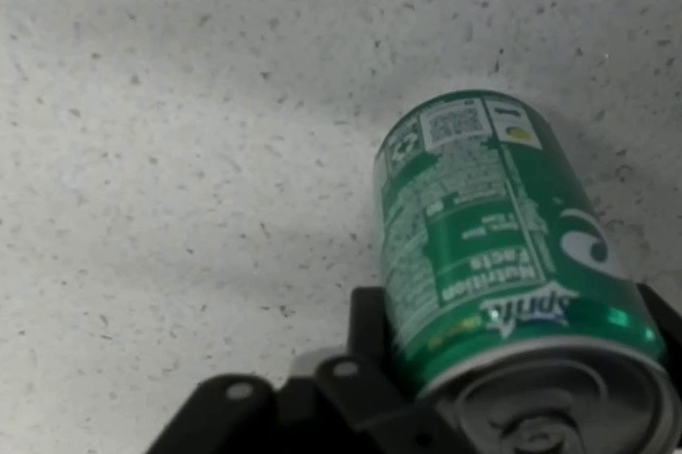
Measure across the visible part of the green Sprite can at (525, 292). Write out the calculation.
Actual span: about 5.0 cm
Edges: (397, 356), (610, 250)
Span in the image = sqrt((610 - 397)^2 + (356 - 250)^2) = 238 px
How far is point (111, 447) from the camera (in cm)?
28.3
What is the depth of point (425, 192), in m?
0.162
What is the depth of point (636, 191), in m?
0.222
